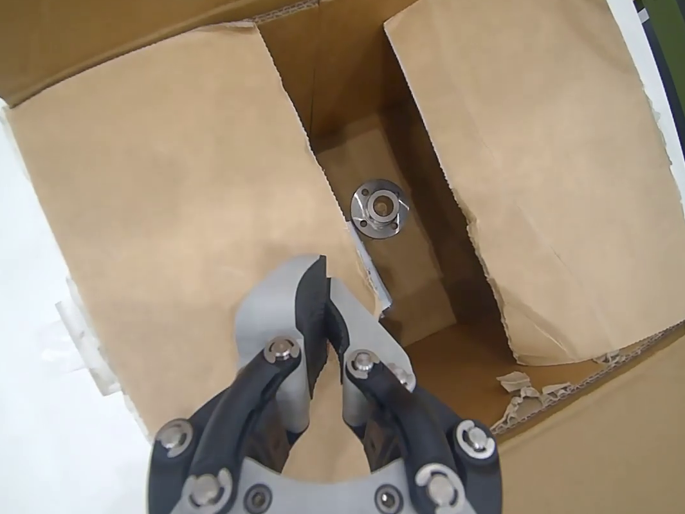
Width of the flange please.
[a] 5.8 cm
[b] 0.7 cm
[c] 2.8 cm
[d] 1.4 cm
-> a
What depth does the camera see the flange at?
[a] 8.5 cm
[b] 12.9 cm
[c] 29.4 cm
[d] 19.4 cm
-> c
